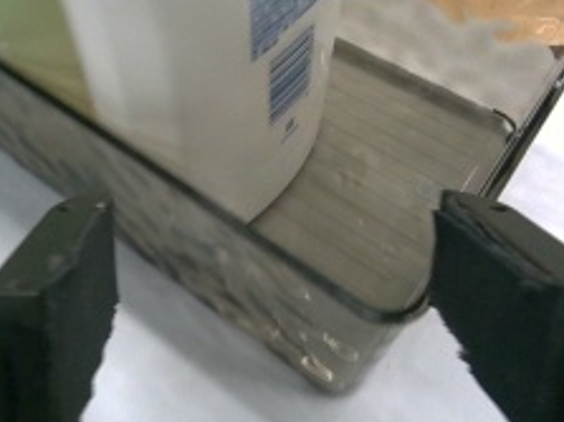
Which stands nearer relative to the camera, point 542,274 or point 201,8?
point 542,274

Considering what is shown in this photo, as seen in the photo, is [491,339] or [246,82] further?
[246,82]

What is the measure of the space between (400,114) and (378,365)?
0.114m

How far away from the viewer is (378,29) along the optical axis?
0.850 ft

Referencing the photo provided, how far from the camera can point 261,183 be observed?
0.203 meters

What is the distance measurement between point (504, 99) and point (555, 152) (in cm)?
3.1

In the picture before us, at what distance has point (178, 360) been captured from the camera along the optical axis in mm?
189

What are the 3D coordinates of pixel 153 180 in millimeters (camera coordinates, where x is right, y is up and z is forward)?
(-34, 8, 142)

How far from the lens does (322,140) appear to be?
0.796 feet

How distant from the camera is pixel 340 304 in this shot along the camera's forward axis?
0.124 m

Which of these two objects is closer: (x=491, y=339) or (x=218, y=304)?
(x=491, y=339)

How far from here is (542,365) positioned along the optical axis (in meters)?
0.075

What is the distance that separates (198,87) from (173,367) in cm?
10.1

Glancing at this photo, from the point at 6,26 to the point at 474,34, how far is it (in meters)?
0.180

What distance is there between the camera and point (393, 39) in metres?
0.259

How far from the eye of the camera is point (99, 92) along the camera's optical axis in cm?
13.7

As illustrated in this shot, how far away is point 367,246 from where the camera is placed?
0.711 feet

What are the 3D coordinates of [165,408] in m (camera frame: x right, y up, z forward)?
(-0.039, -0.065, 0.181)

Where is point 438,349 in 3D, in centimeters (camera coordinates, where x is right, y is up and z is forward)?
(5.3, -4.8, 19.8)

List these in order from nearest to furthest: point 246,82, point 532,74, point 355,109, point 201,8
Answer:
point 201,8 < point 246,82 < point 532,74 < point 355,109

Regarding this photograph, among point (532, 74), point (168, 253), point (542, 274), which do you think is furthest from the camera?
point (532, 74)

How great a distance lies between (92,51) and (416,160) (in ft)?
0.502

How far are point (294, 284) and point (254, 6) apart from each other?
0.227 feet
